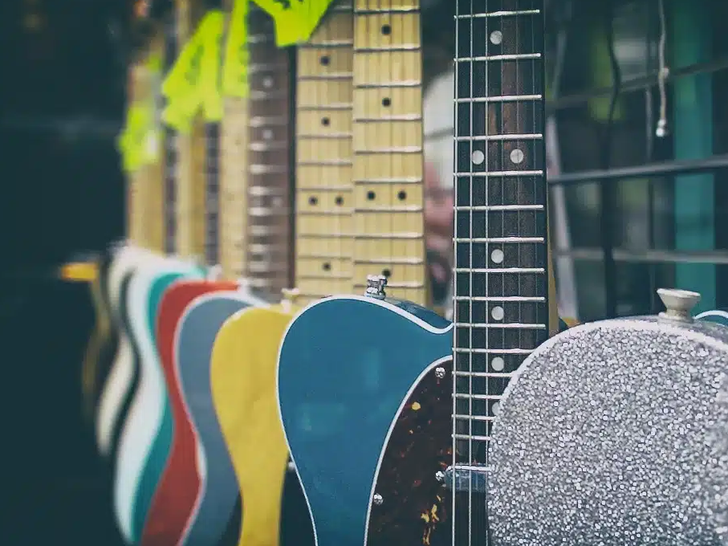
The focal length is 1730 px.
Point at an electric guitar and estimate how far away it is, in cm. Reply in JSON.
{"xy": [124, 350], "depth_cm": 230.9}
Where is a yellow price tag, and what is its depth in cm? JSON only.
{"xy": [237, 46], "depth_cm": 188.1}
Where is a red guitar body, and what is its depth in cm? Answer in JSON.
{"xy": [179, 456], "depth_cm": 188.5}
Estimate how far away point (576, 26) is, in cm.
195.8
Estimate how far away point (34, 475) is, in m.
2.688
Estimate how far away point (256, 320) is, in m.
1.690
